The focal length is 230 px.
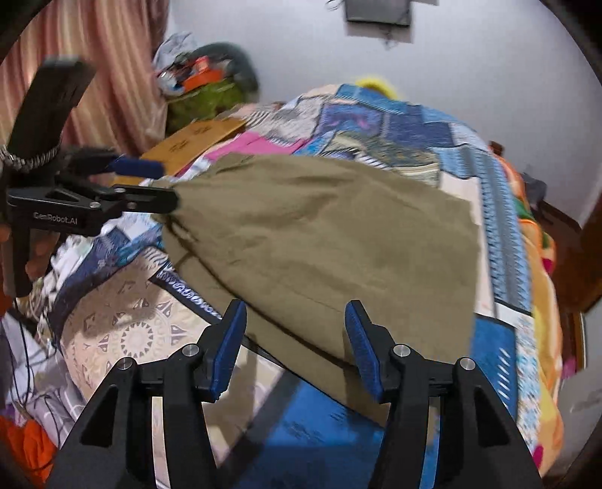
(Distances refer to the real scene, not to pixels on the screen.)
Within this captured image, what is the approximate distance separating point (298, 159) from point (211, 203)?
0.406 ft

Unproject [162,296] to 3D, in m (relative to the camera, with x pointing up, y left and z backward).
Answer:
(-0.038, 0.105, -0.162)

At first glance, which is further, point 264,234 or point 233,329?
point 264,234

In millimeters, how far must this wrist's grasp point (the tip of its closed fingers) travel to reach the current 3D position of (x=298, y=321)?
17

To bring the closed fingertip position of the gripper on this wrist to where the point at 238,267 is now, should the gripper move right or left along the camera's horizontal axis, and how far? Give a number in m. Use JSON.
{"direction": "left", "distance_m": 0.042}

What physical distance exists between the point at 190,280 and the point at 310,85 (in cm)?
167.3

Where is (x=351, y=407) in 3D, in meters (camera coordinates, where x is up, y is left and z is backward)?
(-0.096, -0.035, -0.114)

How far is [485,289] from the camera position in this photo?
0.709ft

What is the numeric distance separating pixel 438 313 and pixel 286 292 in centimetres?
14.3

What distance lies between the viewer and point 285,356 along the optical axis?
0.14 metres

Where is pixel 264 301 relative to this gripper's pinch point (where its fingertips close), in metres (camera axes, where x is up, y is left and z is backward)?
(0.002, 0.021, -0.023)

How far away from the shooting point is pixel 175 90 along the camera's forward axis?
1210mm

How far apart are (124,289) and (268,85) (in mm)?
1804

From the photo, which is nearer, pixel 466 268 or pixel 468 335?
pixel 468 335

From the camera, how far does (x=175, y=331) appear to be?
0.14m

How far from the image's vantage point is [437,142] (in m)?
0.47

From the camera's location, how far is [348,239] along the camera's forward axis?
7.99 inches

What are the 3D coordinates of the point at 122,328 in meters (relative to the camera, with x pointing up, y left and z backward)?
(-0.062, 0.134, -0.136)

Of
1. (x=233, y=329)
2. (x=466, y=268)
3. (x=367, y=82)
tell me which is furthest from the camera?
(x=367, y=82)

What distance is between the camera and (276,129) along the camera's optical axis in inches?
24.99

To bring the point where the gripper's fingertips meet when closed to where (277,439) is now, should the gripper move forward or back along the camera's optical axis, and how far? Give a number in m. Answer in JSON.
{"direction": "back", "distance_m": 0.029}

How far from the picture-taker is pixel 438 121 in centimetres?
51.0

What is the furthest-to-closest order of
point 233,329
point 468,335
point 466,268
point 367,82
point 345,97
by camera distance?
point 367,82 → point 345,97 → point 466,268 → point 468,335 → point 233,329

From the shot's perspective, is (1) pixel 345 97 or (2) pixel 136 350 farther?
(1) pixel 345 97

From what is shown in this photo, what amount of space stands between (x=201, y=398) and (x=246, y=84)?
190.8 centimetres

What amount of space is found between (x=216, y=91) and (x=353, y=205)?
63.80 inches

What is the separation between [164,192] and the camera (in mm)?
137
